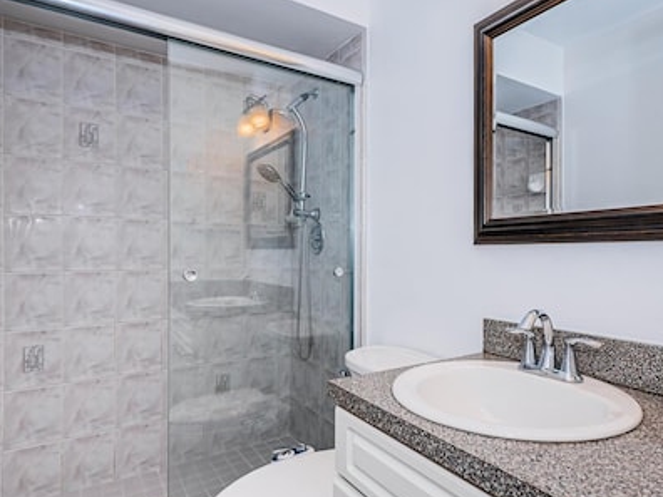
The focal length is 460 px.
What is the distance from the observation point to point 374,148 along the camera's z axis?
6.43ft

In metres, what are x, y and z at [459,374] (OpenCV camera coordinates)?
(0.33, 0.32, 1.14)

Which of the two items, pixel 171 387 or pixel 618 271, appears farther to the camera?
pixel 171 387

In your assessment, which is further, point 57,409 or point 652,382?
point 57,409

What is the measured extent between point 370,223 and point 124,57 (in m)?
1.49

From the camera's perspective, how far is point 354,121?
80.1 inches

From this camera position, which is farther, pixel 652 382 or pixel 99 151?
pixel 99 151

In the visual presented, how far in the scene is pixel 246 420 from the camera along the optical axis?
190cm

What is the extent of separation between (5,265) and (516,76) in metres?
2.19

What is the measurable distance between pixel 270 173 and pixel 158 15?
66cm

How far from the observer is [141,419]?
7.79 ft

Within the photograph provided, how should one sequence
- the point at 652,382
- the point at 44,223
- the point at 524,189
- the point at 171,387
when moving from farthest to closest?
the point at 44,223, the point at 171,387, the point at 524,189, the point at 652,382

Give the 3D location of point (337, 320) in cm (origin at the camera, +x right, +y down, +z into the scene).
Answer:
(3, 32, 204)

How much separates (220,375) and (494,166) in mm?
1284

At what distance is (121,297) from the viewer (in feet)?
7.65

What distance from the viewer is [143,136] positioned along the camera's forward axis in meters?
2.37

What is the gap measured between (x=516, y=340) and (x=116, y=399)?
6.39 feet

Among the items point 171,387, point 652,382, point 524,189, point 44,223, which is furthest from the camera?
point 44,223

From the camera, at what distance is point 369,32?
199cm

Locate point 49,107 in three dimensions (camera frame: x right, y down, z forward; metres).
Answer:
(-1.27, -0.64, 2.21)

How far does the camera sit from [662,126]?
96cm

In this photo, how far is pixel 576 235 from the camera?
109cm

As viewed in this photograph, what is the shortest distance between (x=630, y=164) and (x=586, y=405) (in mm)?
557
